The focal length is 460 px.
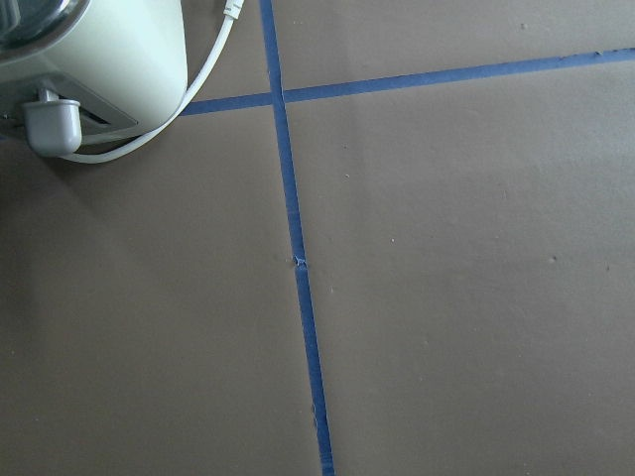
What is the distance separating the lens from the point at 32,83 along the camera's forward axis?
0.224 m

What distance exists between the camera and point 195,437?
0.371m

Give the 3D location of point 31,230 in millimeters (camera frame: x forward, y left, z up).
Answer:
(367, 229, 8)

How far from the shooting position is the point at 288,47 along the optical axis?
14.67 inches

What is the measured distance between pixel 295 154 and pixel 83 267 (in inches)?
7.55

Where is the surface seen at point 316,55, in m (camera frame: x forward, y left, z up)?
(0.373, 0.002, 0.150)

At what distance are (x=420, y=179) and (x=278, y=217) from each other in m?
0.119

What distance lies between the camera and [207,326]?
0.371 metres

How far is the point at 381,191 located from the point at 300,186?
2.60 inches

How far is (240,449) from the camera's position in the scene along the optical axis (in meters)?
0.372

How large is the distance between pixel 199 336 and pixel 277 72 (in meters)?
0.222

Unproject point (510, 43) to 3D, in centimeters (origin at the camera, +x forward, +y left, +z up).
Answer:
(37.7, -15.8, 16.2)

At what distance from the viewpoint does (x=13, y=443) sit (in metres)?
0.367

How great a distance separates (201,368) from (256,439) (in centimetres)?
7.3

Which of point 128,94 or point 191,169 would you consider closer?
point 128,94

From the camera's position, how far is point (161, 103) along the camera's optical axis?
315 millimetres

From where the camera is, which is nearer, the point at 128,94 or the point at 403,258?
the point at 128,94

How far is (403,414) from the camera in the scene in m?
0.375

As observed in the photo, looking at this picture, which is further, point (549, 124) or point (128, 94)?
point (549, 124)

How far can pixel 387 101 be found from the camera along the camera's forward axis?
1.229 feet

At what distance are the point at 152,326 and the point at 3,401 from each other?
13.3cm
